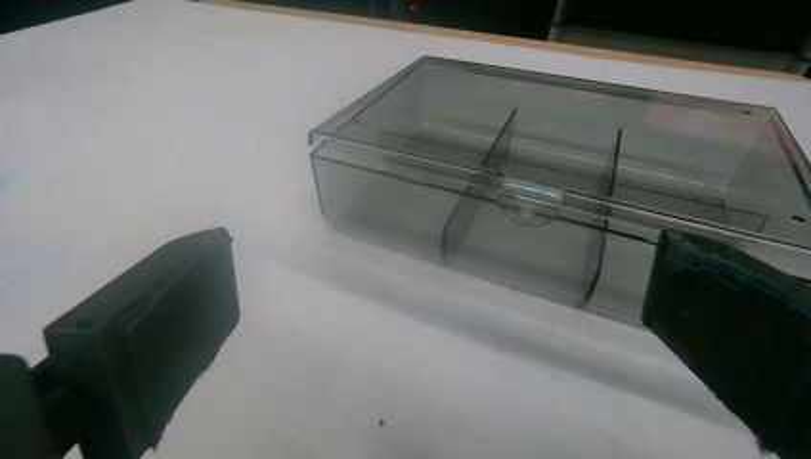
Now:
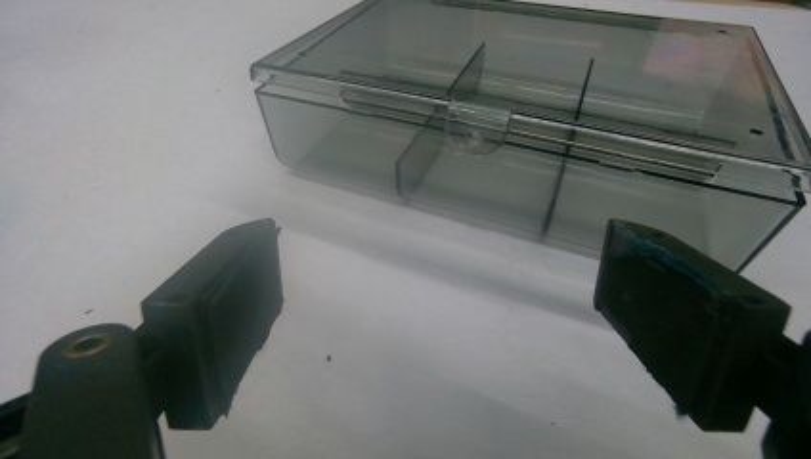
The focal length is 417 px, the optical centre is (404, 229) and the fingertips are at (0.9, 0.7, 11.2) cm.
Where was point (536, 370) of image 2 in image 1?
[589, 442]
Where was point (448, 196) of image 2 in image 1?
[490, 259]
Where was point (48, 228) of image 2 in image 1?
[99, 276]
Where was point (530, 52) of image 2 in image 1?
[560, 119]
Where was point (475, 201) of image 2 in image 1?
[517, 266]
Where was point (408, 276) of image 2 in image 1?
[453, 339]
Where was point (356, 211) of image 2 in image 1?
[397, 269]
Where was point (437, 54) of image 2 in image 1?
[467, 115]
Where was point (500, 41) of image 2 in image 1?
[530, 108]
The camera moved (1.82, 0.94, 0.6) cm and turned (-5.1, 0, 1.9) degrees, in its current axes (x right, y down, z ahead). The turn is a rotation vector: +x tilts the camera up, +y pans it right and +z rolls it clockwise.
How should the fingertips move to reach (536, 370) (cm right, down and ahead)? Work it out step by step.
Match in image 1: (589, 442)
Lens distortion: small
With the camera's turn undone = (589, 442) rotated by (5.1, 0, -1.9) degrees = (588, 391)
Parallax in x = 588 - 536 = 52 px
Pixels from centre = 588 - 404 = 184 px
Depth = (focal length * move right - pixels from centre * move ahead) / parallax = (417 * 1.82 - 184 * 0.6) / 52 = (758.94 - 110.4) / 52 = 648.54 / 52 = 12.5 cm
Right of the camera = (x - centre x) * depth / focal length = (536 - 404) * 12.5 / 417 = 4.0 cm
Down from the camera = (y - centre y) * depth / focal length = (370 - 229) * 12.5 / 417 = 4.2 cm
Offset = (right, down, depth) - fingertips = (4.0, 4.2, 12.5) - (0.9, 0.7, 11.2) = (3.1, 3.5, 1.3) cm
Between the fingers? no
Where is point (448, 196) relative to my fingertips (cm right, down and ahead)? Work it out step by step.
Match in image 1: (490, 259)
Lens distortion: small
With the camera's turn undone = (490, 259) rotated by (5.1, 0, -1.9) degrees = (490, 219)
Parallax in x = 490 - 448 = 42 px
Pixels from centre = 490 - 404 = 86 px
Depth = (focal length * move right - pixels from centre * move ahead) / parallax = (417 * 1.82 - 86 * 0.6) / 42 = (758.94 - 51.6) / 42 = 707.34 / 42 = 16.8 cm
Right of the camera = (x - centre x) * depth / focal length = (448 - 404) * 16.8 / 417 = 1.8 cm
Down from the camera = (y - centre y) * depth / focal length = (196 - 229) * 16.8 / 417 = -1.3 cm
Offset = (right, down, depth) - fingertips = (1.8, -1.3, 16.8) - (0.9, 0.7, 11.2) = (0.9, -2.0, 5.6) cm
Between the fingers? no
